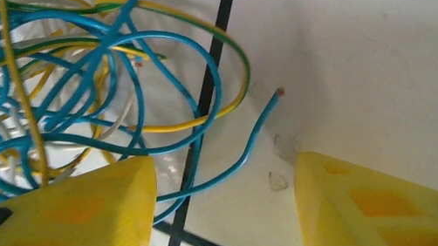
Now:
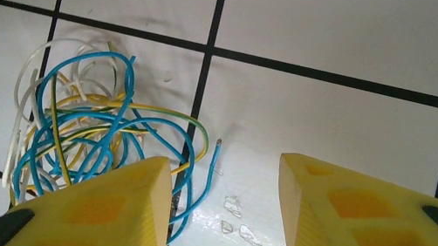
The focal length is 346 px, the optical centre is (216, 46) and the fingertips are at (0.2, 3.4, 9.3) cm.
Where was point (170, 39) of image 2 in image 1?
out of view
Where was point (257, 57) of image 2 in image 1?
out of view
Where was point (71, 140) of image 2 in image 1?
[30, 55]
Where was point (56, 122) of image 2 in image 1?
[7, 24]
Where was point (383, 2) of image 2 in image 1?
out of view
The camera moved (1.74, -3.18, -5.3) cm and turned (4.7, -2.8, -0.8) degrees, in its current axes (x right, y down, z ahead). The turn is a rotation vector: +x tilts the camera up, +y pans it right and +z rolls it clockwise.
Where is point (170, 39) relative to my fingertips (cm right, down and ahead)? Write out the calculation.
Match in image 1: out of view, so can't triangulate
Depth by eye ~ 16.8 cm
Right of the camera = (x - centre x) * depth / focal length = (170 - 216) * 16.8 / 346 = -2.2 cm
Down from the camera = (y - centre y) * depth / focal length = (39 - 46) * 16.8 / 346 = -0.3 cm
From the fingertips = (right, down, depth) - fingertips = (-2.2, -0.3, 16.8) - (0.2, 3.4, 9.3) = (-2.4, -3.7, 7.5) cm
If I closed now, would that point be between the fingertips? no
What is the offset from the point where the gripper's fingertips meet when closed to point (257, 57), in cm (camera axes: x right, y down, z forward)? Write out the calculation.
Match in image 1: out of view, so can't triangulate
Depth by eye ~ 15.1 cm
Right of the camera = (x - centre x) * depth / focal length = (257 - 216) * 15.1 / 346 = 1.8 cm
Down from the camera = (y - centre y) * depth / focal length = (57 - 46) * 15.1 / 346 = 0.5 cm
From the fingertips = (right, down, depth) - fingertips = (1.8, 0.5, 15.1) - (0.2, 3.4, 9.3) = (1.6, -2.9, 5.8) cm
If I closed now, would that point be between the fingertips? no
